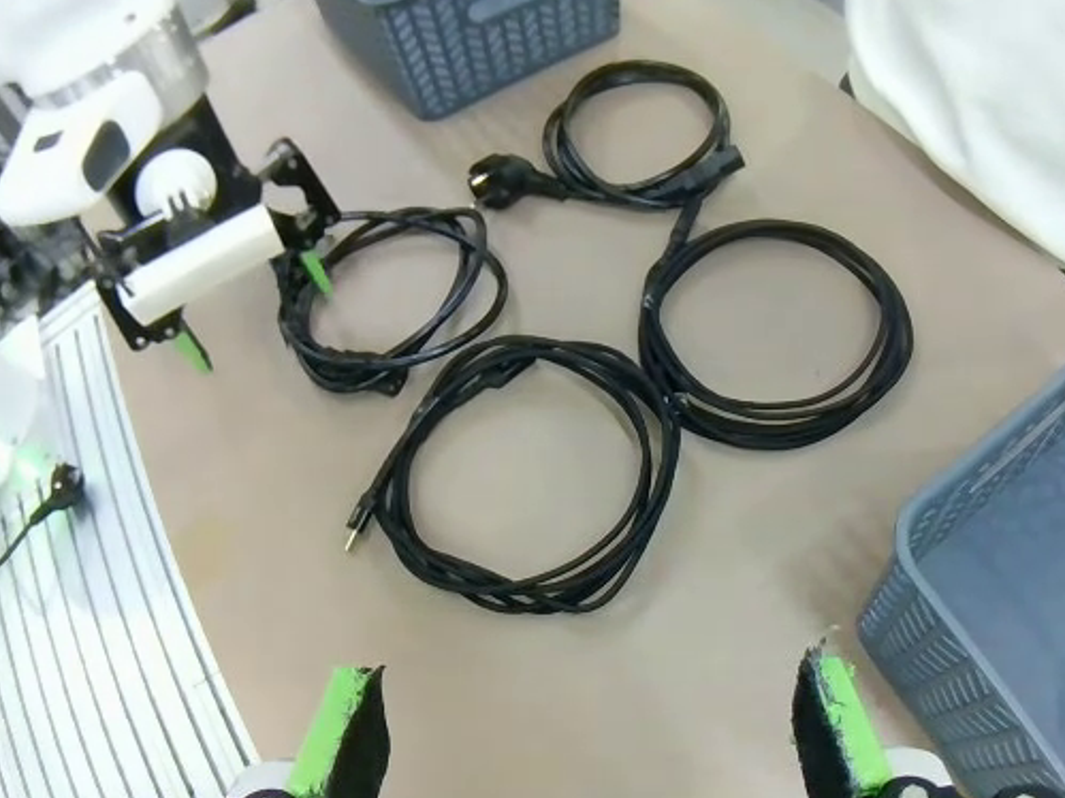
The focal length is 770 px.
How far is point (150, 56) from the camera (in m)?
0.275
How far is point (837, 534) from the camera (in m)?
0.405
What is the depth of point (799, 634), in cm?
38.5
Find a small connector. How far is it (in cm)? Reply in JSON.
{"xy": [504, 178], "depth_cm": 50.6}
